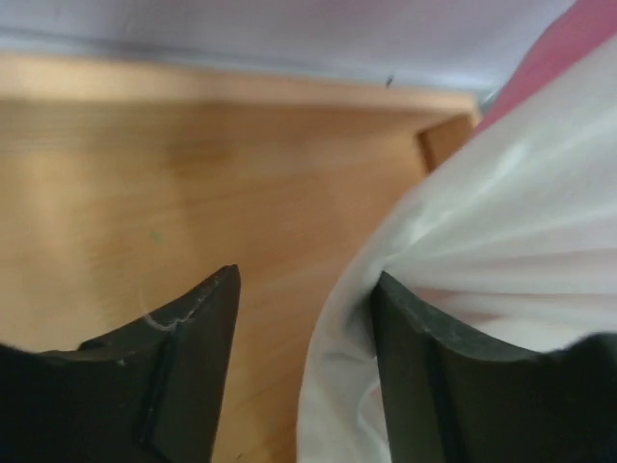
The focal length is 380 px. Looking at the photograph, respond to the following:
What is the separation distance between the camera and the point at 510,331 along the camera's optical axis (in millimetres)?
141

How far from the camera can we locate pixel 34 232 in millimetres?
142

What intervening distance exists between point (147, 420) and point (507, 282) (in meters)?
0.125

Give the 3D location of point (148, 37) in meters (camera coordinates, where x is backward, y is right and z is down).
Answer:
(-0.183, -0.078, -0.095)

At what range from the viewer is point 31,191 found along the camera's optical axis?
0.472ft

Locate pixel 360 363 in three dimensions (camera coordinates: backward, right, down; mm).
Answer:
(-142, 19, 49)

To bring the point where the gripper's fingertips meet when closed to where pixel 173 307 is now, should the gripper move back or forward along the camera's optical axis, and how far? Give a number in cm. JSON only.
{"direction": "back", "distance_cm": 4.9}

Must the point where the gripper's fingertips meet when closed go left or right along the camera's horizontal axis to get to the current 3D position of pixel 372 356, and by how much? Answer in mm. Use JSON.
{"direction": "right", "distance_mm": 26}

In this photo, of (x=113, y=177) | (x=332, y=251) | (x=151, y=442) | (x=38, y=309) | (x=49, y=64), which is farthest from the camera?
(x=332, y=251)

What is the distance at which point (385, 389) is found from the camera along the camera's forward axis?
0.120 m

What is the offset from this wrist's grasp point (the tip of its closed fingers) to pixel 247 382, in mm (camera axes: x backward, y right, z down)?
(-35, -28, 56)

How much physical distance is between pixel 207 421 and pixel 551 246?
12.9cm

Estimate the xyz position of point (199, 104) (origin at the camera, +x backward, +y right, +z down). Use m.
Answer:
(-0.155, -0.045, -0.053)

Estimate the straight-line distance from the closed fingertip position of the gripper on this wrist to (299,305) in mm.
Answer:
68

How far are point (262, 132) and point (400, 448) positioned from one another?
158 millimetres

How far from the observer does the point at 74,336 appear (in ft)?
0.472

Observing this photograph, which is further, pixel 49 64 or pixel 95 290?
pixel 95 290

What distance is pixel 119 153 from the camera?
0.166 m

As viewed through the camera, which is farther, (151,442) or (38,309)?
(38,309)

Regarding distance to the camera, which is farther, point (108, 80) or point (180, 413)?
point (108, 80)

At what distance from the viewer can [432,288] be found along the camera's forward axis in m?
0.147

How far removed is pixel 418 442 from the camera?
0.277ft

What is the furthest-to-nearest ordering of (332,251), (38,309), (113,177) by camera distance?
1. (332,251)
2. (113,177)
3. (38,309)

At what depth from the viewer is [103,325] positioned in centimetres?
15.1

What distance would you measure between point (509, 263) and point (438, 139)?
8.29 inches

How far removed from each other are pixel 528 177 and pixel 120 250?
16.2 centimetres

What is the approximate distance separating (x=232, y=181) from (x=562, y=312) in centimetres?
15.8
